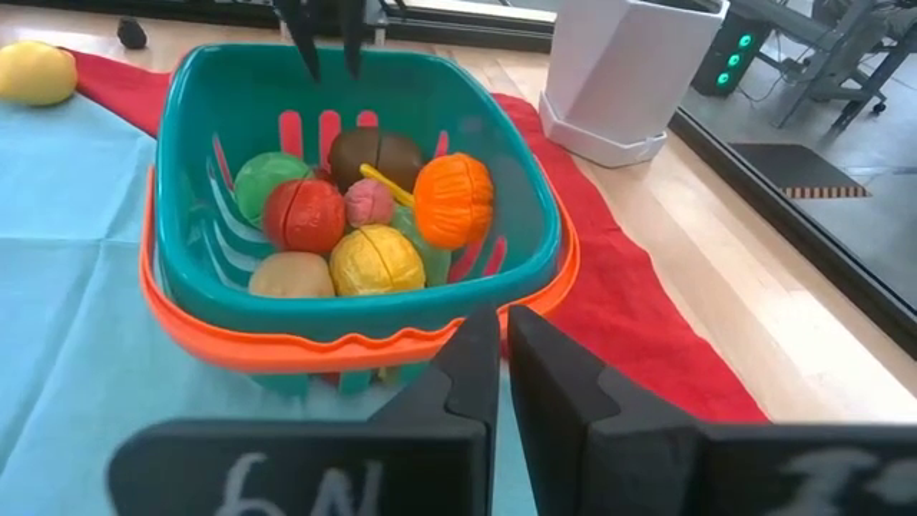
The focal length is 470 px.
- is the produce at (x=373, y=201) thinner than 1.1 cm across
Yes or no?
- no
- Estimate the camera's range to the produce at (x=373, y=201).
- 10 in
